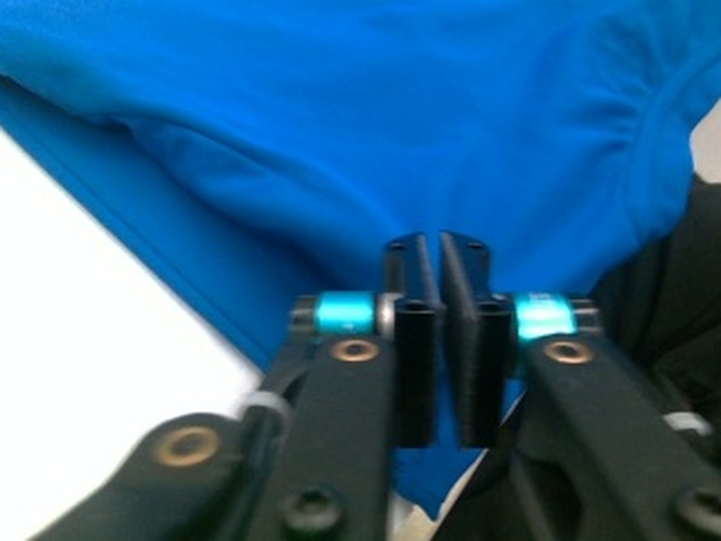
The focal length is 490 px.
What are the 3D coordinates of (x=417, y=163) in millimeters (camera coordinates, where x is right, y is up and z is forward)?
(20, 36, 165)

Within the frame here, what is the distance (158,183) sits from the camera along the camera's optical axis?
0.491 ft

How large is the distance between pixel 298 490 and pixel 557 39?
0.214 m

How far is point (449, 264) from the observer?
9.8 centimetres

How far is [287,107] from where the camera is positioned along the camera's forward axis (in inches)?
6.55

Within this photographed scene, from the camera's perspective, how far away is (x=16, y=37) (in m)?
0.146

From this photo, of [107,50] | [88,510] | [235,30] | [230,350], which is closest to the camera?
[88,510]

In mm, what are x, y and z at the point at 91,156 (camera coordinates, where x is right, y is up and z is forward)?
(-80, 34, 151)

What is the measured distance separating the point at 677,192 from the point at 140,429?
0.193 meters

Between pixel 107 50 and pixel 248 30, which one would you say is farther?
pixel 248 30

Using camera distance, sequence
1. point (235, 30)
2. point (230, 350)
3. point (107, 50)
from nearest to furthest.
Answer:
point (230, 350), point (107, 50), point (235, 30)

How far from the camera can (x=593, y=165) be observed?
0.174 m

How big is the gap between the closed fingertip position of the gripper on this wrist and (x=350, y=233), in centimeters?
3.3

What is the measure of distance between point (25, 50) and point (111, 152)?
0.035m

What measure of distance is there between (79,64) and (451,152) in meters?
0.116

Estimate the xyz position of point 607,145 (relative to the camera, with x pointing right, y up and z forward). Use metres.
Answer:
(0.093, 0.047, 0.178)

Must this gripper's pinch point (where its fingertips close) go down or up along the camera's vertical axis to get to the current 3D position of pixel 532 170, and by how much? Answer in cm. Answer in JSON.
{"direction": "up", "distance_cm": 3.8}

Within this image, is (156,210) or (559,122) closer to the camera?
(156,210)

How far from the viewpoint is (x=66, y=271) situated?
141mm

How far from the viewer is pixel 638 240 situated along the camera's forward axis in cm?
16.2

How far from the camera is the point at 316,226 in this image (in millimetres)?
133

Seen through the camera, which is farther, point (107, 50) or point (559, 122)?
point (559, 122)

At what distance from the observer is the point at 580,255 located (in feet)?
0.514

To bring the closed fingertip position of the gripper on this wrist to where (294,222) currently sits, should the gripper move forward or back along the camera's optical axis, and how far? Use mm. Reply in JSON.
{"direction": "forward", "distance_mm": 22}

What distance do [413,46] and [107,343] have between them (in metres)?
0.148

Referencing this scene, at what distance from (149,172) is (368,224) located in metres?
0.069

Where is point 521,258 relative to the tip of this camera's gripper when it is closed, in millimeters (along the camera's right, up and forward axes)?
(35, 6, 44)
